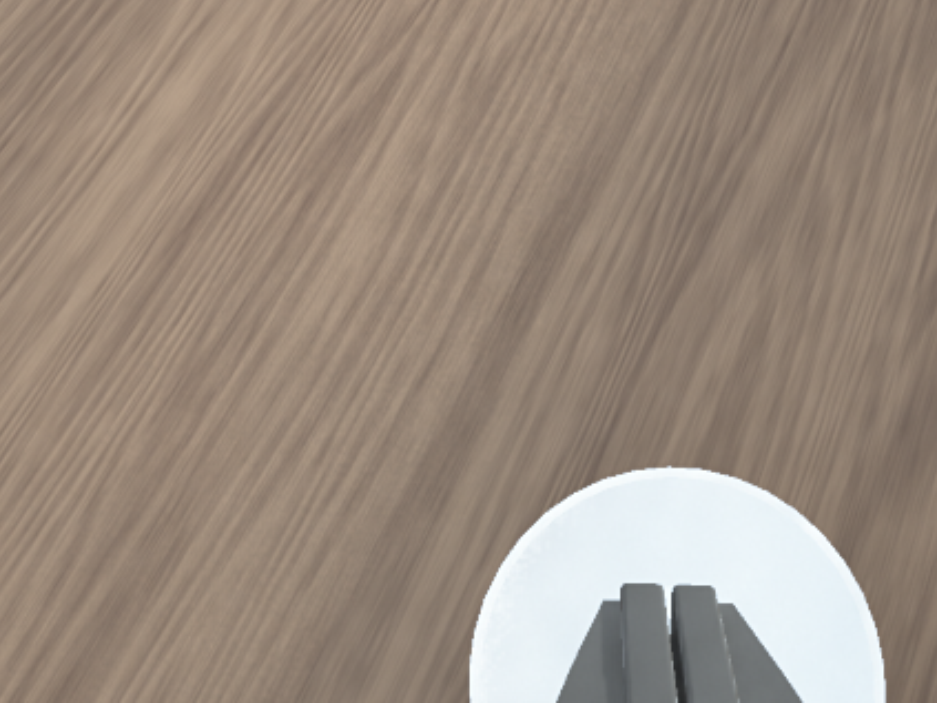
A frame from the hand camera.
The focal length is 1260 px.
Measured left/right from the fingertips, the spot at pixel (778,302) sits 2 inches right.
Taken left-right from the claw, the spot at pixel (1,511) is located 8 inches left.
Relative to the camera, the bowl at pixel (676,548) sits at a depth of 16 inches.
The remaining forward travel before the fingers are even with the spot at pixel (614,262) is 13 inches.
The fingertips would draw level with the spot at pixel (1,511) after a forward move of 11 inches.
